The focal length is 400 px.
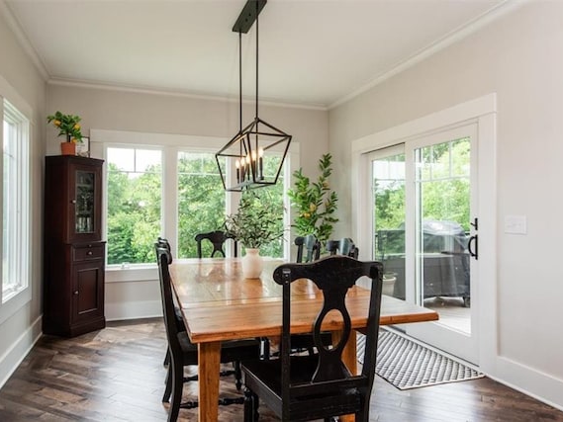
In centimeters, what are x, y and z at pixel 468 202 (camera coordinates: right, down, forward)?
(151, -7, 328)

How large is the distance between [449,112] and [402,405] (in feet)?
7.55

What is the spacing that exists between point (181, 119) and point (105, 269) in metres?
1.97

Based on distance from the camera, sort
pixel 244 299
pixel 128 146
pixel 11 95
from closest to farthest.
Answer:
1. pixel 244 299
2. pixel 11 95
3. pixel 128 146

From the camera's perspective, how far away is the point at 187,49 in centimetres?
361

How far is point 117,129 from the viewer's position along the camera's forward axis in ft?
15.0

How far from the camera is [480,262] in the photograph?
3111mm

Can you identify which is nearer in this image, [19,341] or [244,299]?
[244,299]

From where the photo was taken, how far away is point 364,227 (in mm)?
4747

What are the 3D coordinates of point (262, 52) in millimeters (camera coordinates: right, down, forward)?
(-174, -1455, 3685)

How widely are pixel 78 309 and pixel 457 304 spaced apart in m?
3.56

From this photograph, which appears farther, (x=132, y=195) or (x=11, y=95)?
(x=132, y=195)

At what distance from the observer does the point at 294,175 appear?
523cm

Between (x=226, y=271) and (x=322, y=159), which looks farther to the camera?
(x=322, y=159)

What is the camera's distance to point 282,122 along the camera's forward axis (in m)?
5.31

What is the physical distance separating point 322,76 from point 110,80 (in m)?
2.33

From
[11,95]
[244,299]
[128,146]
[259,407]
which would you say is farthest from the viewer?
[128,146]

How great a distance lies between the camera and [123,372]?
3014 millimetres

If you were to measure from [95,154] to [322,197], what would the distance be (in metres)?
2.81

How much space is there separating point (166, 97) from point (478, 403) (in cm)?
431

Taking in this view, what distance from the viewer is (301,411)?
1583 mm

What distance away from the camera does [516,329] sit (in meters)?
2.83

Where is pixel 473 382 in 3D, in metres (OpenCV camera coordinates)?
(1.37, 1.23, 2.88)
